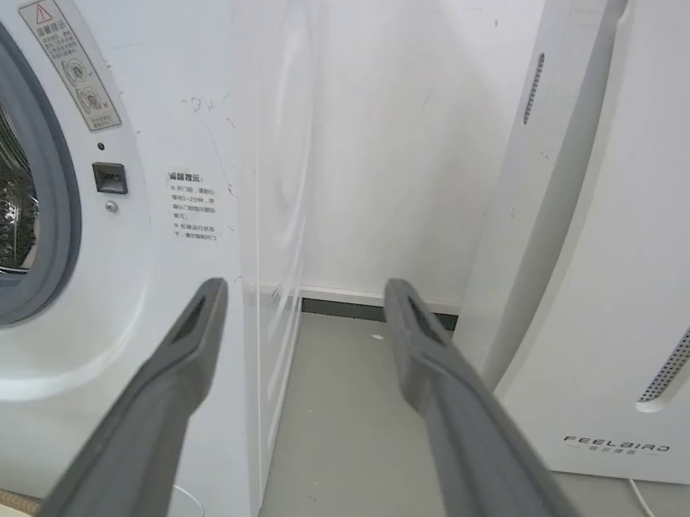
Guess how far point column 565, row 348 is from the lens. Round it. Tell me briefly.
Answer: 50 centimetres, roughly.
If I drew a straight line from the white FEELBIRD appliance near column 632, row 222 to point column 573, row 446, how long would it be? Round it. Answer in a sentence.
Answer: I get 35 centimetres.
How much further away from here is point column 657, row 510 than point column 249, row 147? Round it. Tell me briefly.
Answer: 34 centimetres.
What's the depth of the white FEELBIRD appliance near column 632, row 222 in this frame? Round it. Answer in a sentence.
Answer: It's roughly 41 centimetres from the lens.
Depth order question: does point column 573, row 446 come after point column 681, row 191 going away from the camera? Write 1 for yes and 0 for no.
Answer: 1
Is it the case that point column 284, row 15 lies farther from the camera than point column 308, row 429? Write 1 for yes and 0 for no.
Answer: 0
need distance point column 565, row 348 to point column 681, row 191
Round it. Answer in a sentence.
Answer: The distance is about 20 centimetres.
